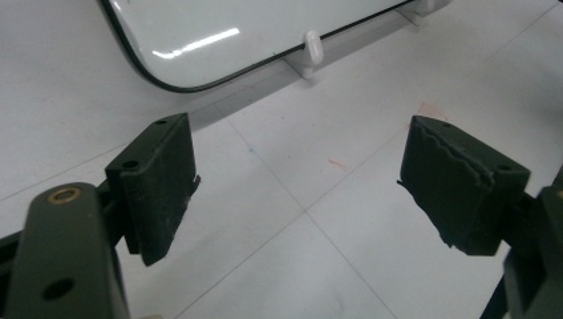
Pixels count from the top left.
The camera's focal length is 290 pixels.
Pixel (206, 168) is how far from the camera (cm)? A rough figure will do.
From the lens, pixel (206, 168) is about 17 centimeters away.
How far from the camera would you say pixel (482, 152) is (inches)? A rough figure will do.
In this image, the depth of pixel (482, 152) is roughly 3 inches.
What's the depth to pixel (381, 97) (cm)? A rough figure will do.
From the lens, pixel (381, 97) is about 24 centimeters away.
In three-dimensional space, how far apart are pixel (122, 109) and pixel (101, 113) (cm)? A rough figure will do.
The straight-line distance between pixel (122, 109) and pixel (101, 113) is 1 centimeter.
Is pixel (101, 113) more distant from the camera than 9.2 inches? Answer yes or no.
No
